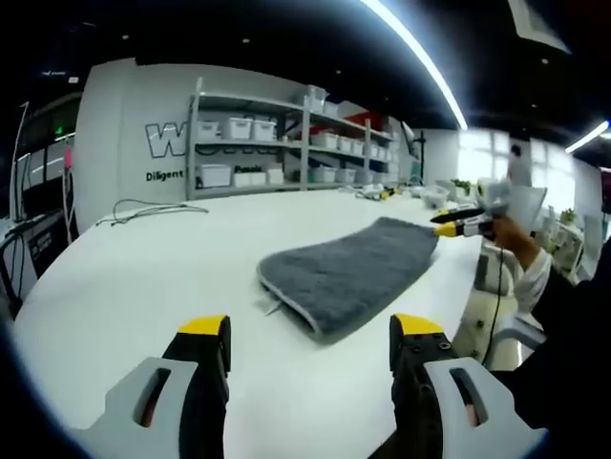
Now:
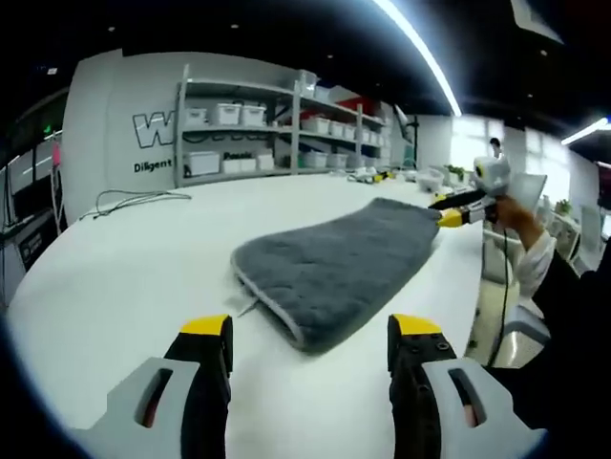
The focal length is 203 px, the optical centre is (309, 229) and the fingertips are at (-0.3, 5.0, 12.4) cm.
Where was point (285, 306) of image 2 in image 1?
[306, 306]
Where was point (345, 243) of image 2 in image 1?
[352, 257]
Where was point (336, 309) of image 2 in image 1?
[345, 309]
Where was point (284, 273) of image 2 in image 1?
[305, 282]
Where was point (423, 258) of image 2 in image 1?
[421, 270]
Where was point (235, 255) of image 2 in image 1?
[260, 266]
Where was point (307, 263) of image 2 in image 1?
[322, 273]
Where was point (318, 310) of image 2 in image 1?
[331, 309]
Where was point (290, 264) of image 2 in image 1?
[309, 274]
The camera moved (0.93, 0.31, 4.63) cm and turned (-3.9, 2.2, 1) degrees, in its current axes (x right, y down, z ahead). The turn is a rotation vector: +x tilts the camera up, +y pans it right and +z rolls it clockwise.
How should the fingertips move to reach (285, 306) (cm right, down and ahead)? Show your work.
Match in image 1: (306, 306)
Lens distortion: small
With the camera's turn undone = (306, 306) rotated by (3.9, -2.2, -1) degrees = (300, 291)
Disparity in x = 300 − 285 = 15 px
Pixels from centre = 300 − 309 = -9 px
Depth = (focal length × move right − pixels from centre × move ahead) / disparity = (203 × 0.93 − (-9) × 4.63) / 15 = (188.79 − (-41.67)) / 15 = 230.46 / 15 = 15.4 cm
Right of the camera ≈ -1.9 cm
Down from the camera ≈ 6.2 cm
From the fingertips = (right, down, depth) − fingertips = (-1.9, 6.2, 15.4) − (-0.3, 5.0, 12.4) = (-1.6, 1.2, 3.0) cm
Would closing now pinch that exact spot? no
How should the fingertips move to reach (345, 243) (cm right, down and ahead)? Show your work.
Match in image 1: (352, 257)
Lens distortion: small
With the camera's turn undone = (352, 257) rotated by (3.9, -2.2, -1) degrees = (344, 242)
Disparity in x = 344 − 345 = -1 px, too small to triangulate
Depth by eye ≈ 26.0 cm
Right of the camera = (x − centre x) × depth / focal length = (345 − 309) × 26.0 / 203 = 4.6 cm
Down from the camera = (y − centre y) × depth / focal length = (243 − 229) × 26.0 / 203 = 1.8 cm
From the fingertips = (right, down, depth) − fingertips = (4.6, 1.8, 26.0) − (-0.3, 5.0, 12.4) = (4.9, -3.2, 13.6) cm
Would closing now pinch that exact spot? no
